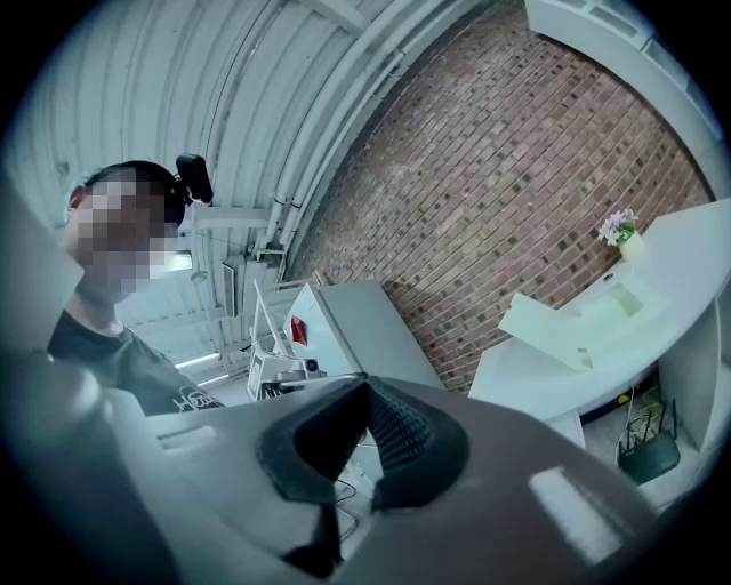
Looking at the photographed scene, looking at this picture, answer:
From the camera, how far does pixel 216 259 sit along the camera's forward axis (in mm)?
1728

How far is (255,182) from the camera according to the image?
1319 mm

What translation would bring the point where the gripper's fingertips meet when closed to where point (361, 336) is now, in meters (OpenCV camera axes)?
(-0.010, 0.160, 0.710)

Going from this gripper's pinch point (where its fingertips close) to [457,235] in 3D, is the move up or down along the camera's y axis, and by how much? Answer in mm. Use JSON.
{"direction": "up", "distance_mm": 360}

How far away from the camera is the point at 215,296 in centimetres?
218.1

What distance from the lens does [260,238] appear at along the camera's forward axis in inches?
64.47

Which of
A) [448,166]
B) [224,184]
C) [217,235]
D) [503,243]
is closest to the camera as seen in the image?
[503,243]

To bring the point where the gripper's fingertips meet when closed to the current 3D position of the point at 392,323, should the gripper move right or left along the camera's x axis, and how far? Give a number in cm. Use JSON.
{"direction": "right", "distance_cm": 16.9}

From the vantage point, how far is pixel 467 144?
2.261ft

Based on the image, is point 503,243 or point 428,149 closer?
point 503,243

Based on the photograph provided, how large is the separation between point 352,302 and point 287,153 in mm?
1516

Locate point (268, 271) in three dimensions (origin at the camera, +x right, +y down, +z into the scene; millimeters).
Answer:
(-1221, -266, 2027)

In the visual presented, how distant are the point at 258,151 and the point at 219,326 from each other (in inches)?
123.20

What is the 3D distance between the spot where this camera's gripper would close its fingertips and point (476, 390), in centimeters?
69.8

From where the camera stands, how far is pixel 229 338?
3.236 metres

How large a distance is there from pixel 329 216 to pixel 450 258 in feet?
3.726

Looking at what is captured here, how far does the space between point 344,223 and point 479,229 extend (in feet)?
3.351

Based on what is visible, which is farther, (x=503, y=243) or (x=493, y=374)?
(x=503, y=243)

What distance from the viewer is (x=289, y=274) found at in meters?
2.235

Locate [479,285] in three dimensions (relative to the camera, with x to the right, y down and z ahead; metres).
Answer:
(0.605, -0.038, 0.821)

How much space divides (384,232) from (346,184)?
1.926ft

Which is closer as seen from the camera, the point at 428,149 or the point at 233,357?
the point at 428,149

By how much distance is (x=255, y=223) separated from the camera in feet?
4.984

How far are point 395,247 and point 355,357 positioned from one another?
2.443 feet

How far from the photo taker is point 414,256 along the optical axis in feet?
3.436

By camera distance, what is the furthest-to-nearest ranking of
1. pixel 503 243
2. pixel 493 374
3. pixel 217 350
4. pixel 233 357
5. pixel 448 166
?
pixel 233 357, pixel 217 350, pixel 448 166, pixel 503 243, pixel 493 374

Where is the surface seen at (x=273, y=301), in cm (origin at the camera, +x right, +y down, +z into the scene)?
(-78.8, 7.6, 138.8)
